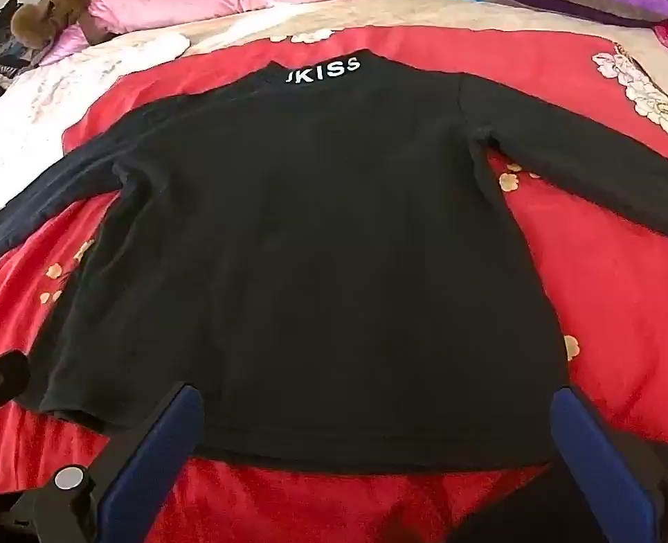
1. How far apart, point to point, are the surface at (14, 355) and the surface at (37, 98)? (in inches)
35.9 in
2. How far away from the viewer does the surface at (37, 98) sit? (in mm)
737 mm
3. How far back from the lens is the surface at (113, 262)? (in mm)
337 mm
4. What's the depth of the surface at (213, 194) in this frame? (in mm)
381 mm
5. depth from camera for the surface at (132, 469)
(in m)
0.075 m
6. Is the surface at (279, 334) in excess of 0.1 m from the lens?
Yes
